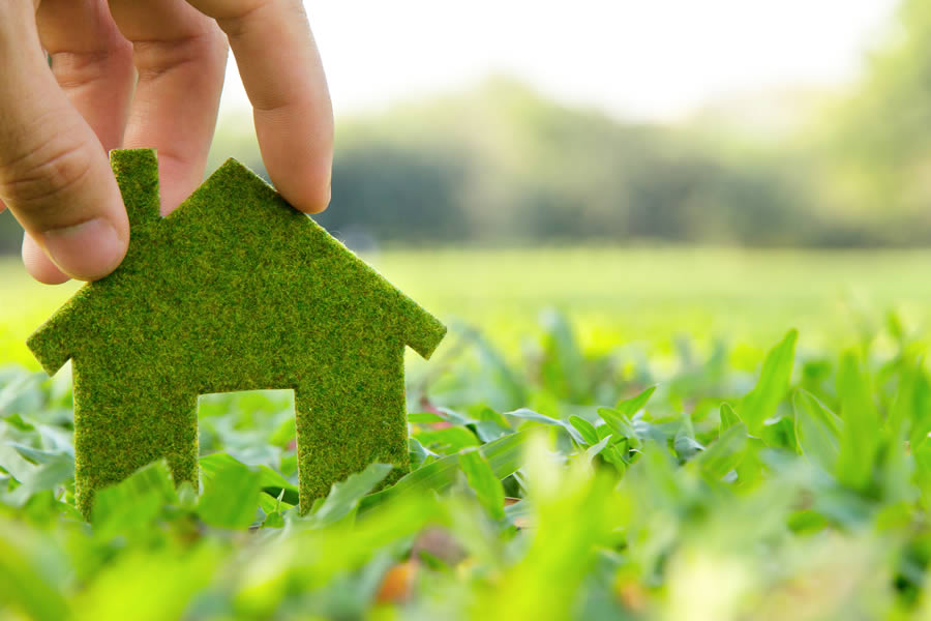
Give the 3D distance separating the green house cutout near column 233, row 333 and the broad green leaf near column 449, row 467.

4.5 cm

how wide is the green house cutout near column 233, row 333, more than 9 cm?

nope

Width of the house chimney near column 138, row 183 please.

0.7 cm

